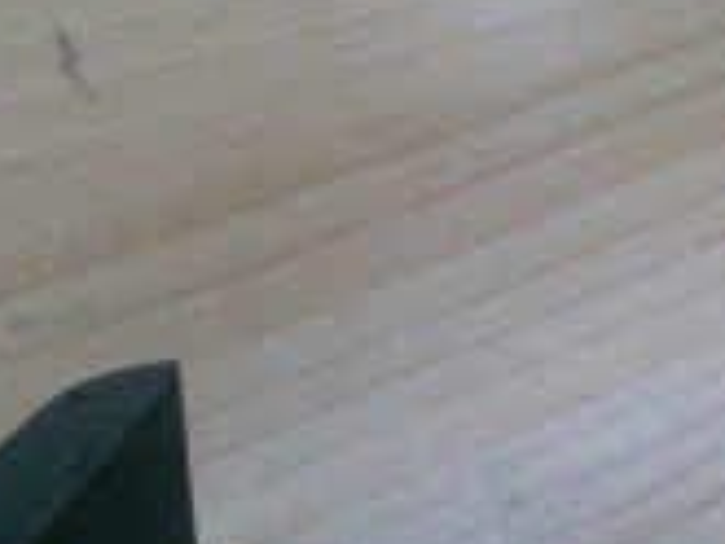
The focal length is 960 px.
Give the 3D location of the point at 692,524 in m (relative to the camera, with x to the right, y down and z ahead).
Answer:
(0.046, 0.035, 0.128)

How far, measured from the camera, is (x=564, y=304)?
147 mm

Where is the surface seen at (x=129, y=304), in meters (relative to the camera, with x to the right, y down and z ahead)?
(-0.035, 0.005, 0.148)

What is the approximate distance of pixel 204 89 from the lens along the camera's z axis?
0.171 metres

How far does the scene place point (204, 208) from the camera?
0.157 meters

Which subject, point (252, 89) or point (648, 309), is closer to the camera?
point (648, 309)

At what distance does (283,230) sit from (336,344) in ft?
0.074

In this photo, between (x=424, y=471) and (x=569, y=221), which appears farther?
(x=569, y=221)

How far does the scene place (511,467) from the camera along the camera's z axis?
133mm

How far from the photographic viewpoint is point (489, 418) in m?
0.137

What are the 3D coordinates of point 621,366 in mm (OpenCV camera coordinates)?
(40, 14, 142)

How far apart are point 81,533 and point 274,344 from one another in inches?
2.74

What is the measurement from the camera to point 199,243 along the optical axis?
0.154 meters

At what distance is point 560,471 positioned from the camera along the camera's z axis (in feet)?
0.435

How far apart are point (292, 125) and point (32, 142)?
0.042m

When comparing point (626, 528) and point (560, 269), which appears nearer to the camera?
point (626, 528)

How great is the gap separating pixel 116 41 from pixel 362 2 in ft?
0.146

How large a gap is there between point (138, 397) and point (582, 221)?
0.293ft

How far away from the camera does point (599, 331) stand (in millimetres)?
145

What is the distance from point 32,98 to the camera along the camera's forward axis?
0.556 feet

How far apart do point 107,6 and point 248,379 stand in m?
0.080
